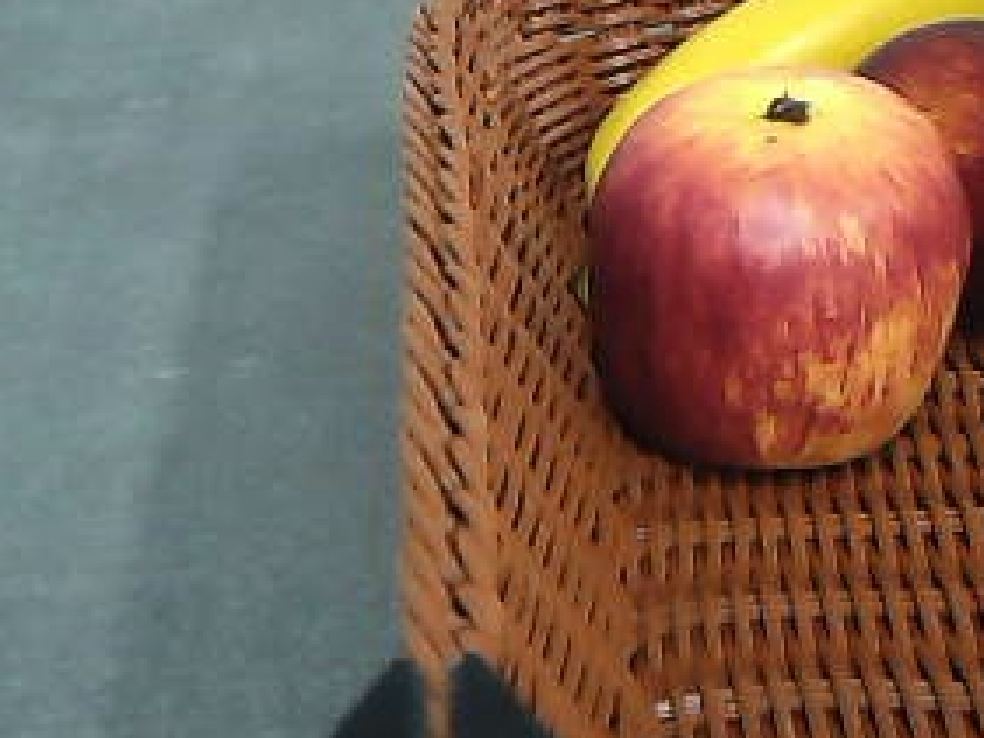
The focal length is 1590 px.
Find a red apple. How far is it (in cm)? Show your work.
Location: (775, 225)
Edge pixels: (779, 71), (779, 466)
Size in the image = 466 - 71 = 395 px
True size ≈ 7.3 cm
Depth = focal length * true size / size in the image = 1590 * 7.3 / 395 = 29.4 cm
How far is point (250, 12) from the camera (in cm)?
56.2
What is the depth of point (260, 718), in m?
0.28
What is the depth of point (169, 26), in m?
0.56
